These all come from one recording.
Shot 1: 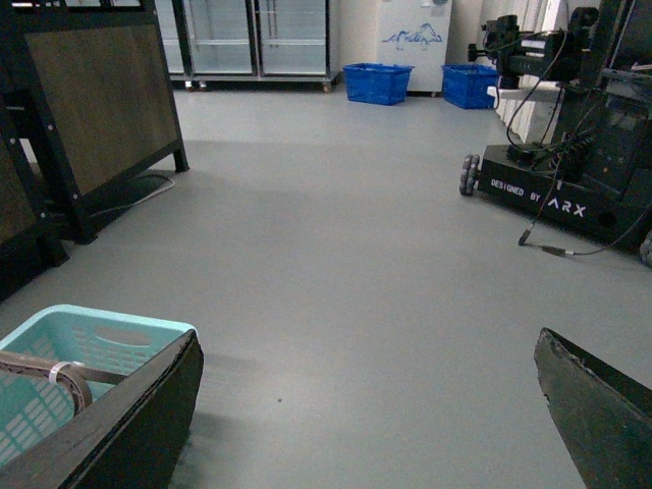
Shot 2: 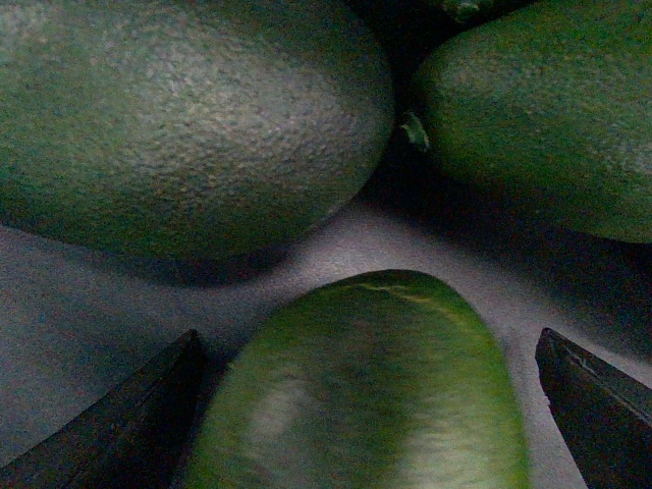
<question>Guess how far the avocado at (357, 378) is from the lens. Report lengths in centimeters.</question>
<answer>6.3</answer>
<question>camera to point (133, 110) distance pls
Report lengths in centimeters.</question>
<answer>5.6</answer>
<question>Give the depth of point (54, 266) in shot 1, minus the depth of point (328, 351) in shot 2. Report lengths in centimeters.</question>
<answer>109.3</answer>
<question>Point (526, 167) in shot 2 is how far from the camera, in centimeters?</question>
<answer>7.2</answer>
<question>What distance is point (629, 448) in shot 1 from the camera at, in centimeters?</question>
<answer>7.2</answer>
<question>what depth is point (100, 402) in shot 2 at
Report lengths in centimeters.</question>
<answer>6.9</answer>
